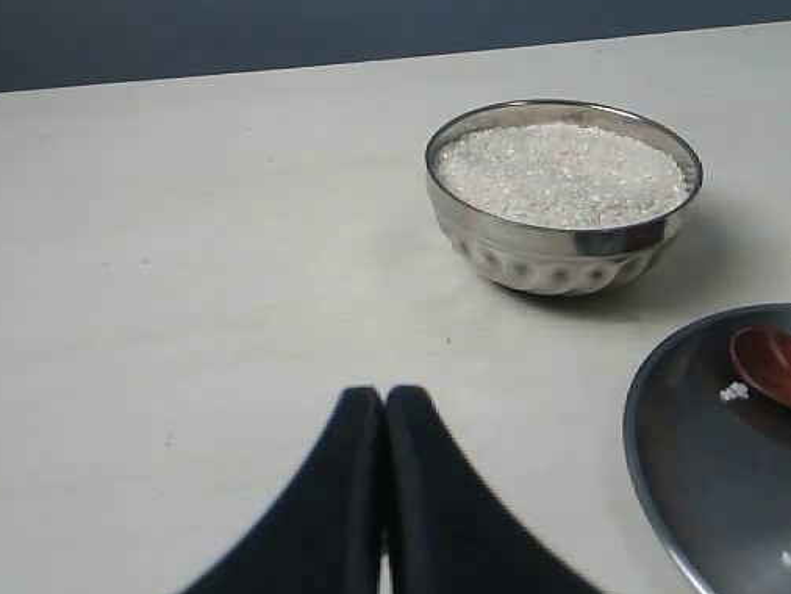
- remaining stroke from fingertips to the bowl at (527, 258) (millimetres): 228
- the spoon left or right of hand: right
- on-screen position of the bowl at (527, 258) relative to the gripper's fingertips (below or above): above
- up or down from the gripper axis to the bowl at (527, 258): down
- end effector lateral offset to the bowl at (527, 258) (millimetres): 69 to the right
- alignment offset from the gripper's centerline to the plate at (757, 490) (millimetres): 149 to the right, 127 down
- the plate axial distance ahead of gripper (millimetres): 151
